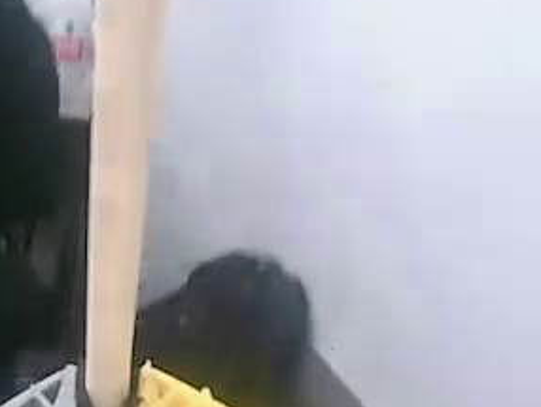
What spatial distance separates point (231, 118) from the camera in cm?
123.7

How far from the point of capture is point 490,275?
88.0cm

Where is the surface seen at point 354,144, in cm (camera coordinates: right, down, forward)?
(9.9, -6.9, 103.6)

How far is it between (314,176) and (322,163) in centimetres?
2.2

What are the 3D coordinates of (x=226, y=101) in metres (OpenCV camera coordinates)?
(-0.064, -0.147, 1.248)

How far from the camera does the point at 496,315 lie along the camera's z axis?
878mm

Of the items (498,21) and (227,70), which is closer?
(498,21)

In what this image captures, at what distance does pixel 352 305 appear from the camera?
41.35 inches

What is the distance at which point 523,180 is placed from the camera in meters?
0.845

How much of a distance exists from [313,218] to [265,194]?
0.338 ft

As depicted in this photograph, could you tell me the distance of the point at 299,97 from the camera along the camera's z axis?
111.8 cm

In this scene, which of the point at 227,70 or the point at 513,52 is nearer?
the point at 513,52

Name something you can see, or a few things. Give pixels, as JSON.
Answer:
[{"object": "single chopstick", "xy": [120, 184]}]

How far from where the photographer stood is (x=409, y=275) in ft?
3.193

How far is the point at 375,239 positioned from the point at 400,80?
0.599ft

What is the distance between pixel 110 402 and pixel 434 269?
2.770 feet

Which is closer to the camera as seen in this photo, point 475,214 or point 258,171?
point 475,214

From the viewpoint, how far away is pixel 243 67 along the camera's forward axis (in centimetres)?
121.0
